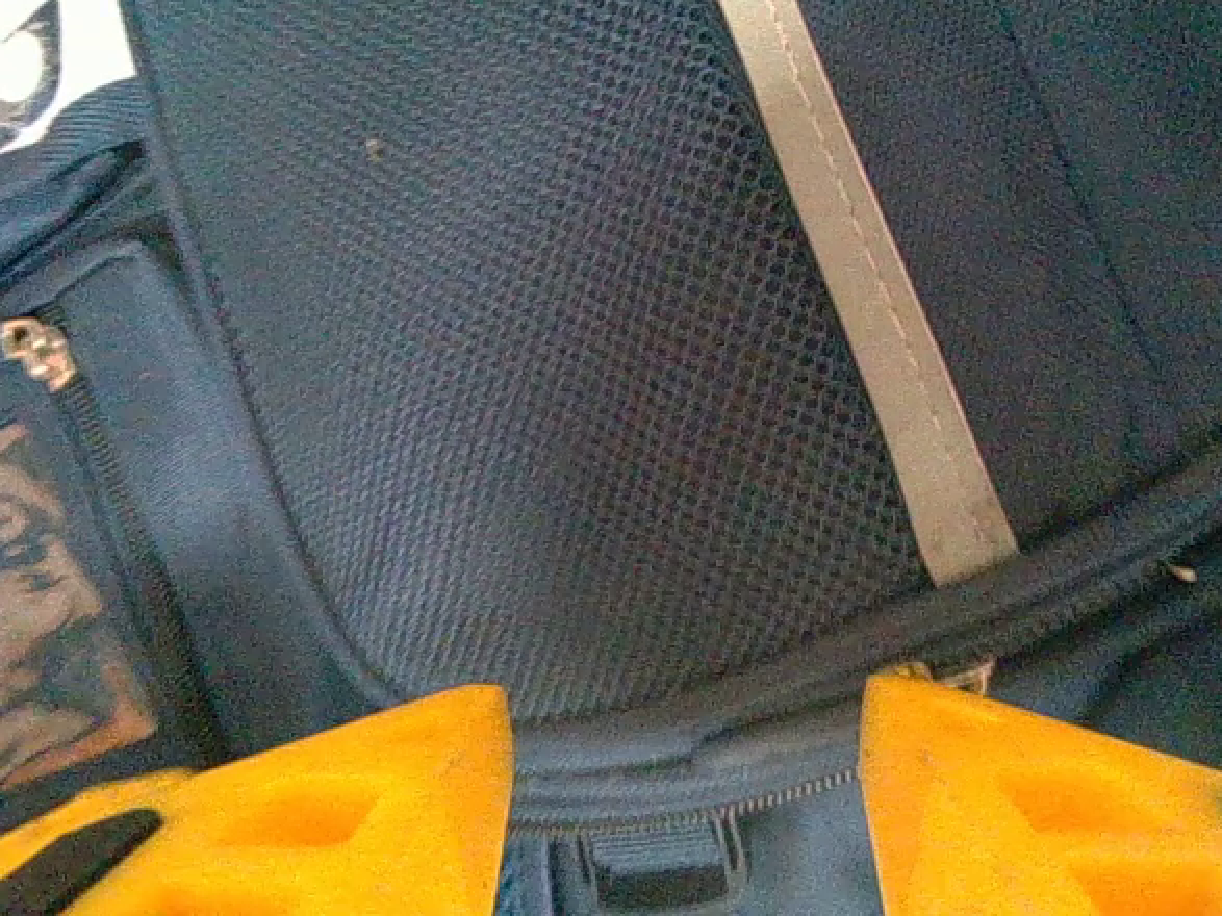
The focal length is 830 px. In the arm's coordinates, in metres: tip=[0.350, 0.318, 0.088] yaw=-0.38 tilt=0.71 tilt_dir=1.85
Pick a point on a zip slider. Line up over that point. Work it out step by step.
Zip slider: at (38, 342)
Going straight down, the gripper lands at: (739, 697)
Gap right in the image: about -0.150 m
Gap up in the image: about 0.060 m
Image right, in the arm's axes = (cos(yaw), sin(yaw)) = (cos(-0.38), sin(-0.38)) = (0.929, -0.371)
Image up, in the arm's axes = (-sin(yaw), cos(yaw)) = (0.371, 0.929)
Move = gap right * image right + gap up * image up = -0.150 * (0.929, -0.371) + 0.060 * (0.371, 0.929) = (-0.117, 0.111) m
Target = tip + move = (0.350, 0.318) + (-0.117, 0.111) = (0.233, 0.429) m
Distance to move = sqrt((-0.117)^2 + 0.111^2) = 0.161 m
Lined up to begin with (within 0.02 m)? 0.161 >= 0.02, so no
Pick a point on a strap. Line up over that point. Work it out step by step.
Strap: at (821, 140)
Going straight down, the gripper lands at: (739, 697)
Gap right in the image: about 0.014 m
Gap up in the image: about 0.070 m
Image right, in the arm's axes = (cos(yaw), sin(yaw)) = (cos(-0.38), sin(-0.38)) = (0.929, -0.371)
Image up, in the arm's axes = (-sin(yaw), cos(yaw)) = (0.371, 0.929)
Move = gap right * image right + gap up * image up = 0.014 * (0.929, -0.371) + 0.070 * (0.371, 0.929) = (0.039, 0.060) m
Target = tip + move = (0.350, 0.318) + (0.039, 0.060) = (0.389, 0.378) m
Distance to move = sqrt(0.039^2 + 0.060^2) = 0.072 m
Lined up to begin with (within 0.02 m)? 0.072 >= 0.02, so no
